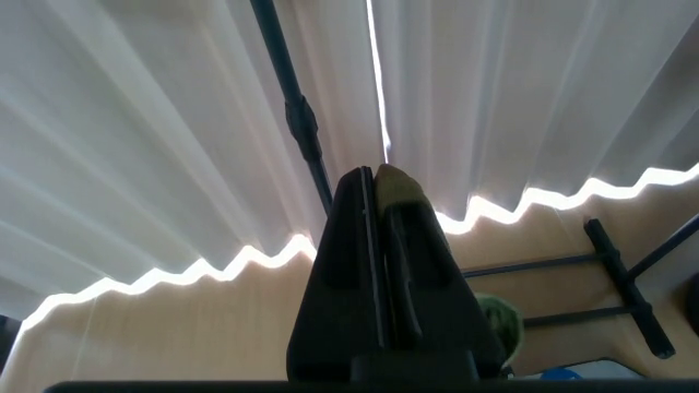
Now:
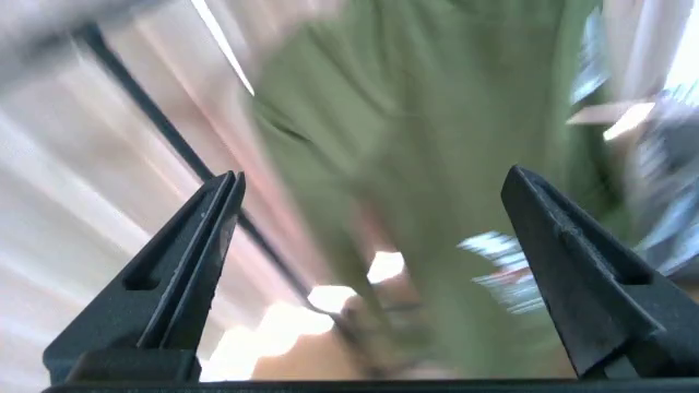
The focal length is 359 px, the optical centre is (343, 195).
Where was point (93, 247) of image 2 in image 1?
[111, 112]
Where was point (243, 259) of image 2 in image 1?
[274, 177]
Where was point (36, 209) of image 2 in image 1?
[48, 43]
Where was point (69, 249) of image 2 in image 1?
[82, 106]
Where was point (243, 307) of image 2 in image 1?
[256, 223]
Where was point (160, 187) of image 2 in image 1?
[208, 66]
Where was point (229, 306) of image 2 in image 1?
[243, 218]
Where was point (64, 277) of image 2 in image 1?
[72, 137]
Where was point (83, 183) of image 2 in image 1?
[114, 31]
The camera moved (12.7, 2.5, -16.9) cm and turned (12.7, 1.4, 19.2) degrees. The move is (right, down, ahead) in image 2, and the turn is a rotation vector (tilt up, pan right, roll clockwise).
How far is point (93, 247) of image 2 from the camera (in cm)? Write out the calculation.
Match in image 1: (111, 112)
Lens distortion: small
Corrected for the turn = (111, 112) rotated by (-12.7, -1.4, -19.2) degrees = (98, 274)
Disparity in y = 274 - 247 = 27 px
Pixels from centre = 274 - 195 = 79 px
Depth = (focal length × move down - pixels from centre × move ahead) / disparity = (359 × 2.5 - 79 × (-16.9)) / 27 = (897.5 - (-1335.1)) / 27 = 2232.6 / 27 = 82.7 cm
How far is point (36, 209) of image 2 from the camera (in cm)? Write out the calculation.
Match in image 1: (48, 43)
Lens distortion: small
Corrected for the turn = (48, 43) rotated by (-12.7, -1.4, -19.2) degrees = (24, 229)
Disparity in y = 229 - 209 = 20 px
Pixels from centre = 229 - 195 = 34 px
Depth = (focal length × move down - pixels from centre × move ahead) / disparity = (359 × 2.5 - 34 × (-16.9)) / 20 = (897.5 - (-574.6)) / 20 = 1472.1 / 20 = 73.6 cm
